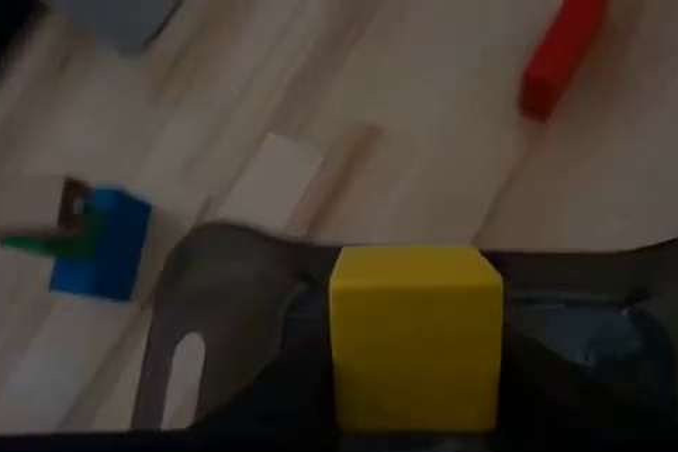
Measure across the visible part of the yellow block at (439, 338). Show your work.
Real size: about 3.1 cm
Edge pixels: (331, 338), (501, 338)
Apparent size = 501 - 331 = 170 px
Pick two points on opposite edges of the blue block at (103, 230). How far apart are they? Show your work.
Real size: about 6.0 cm
Edge pixels: (89, 295), (113, 189)
Apparent size = sqrt((113 - 89)^2 + (295 - 189)^2) = 109 px
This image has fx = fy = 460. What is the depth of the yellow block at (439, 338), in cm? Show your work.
Distance = focal length * real size / apparent size = 460 * 3.1 / 170 = 8.4 cm
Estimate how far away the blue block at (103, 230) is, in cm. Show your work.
Distance = focal length * real size / apparent size = 460 * 6.0 / 109 = 25.3 cm
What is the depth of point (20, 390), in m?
0.270
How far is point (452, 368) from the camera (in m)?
0.084
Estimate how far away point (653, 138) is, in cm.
20.9
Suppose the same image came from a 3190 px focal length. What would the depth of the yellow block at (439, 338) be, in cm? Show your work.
Distance = focal length * real size / apparent size = 3190 * 3.1 / 170 = 58.2 cm
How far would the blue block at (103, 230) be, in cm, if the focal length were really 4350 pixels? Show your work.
Distance = focal length * real size / apparent size = 4350 * 6.0 / 109 = 239.4 cm
